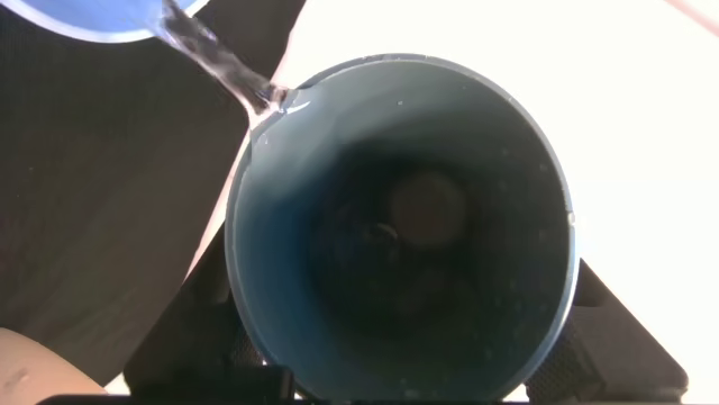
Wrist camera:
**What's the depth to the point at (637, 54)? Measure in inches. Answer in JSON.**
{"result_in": 15.1}

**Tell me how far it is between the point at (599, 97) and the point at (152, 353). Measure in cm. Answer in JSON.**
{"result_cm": 45.9}

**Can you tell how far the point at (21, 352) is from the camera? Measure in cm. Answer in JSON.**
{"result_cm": 30.2}

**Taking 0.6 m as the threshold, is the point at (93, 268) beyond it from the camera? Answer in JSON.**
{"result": false}

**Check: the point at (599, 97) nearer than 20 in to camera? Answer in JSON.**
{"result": true}

